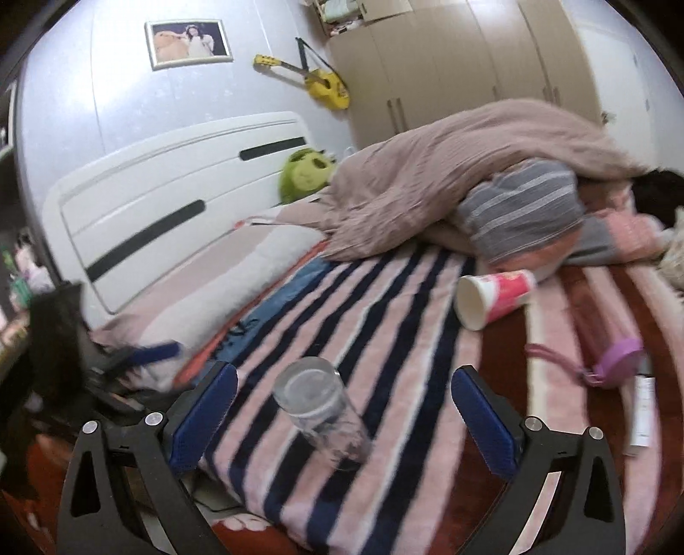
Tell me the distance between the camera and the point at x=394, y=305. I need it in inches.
18.5
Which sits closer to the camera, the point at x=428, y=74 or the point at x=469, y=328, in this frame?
point at x=469, y=328
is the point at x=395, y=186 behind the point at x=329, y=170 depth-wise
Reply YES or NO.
NO
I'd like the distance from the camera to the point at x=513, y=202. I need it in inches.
14.7
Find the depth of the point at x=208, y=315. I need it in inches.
19.1
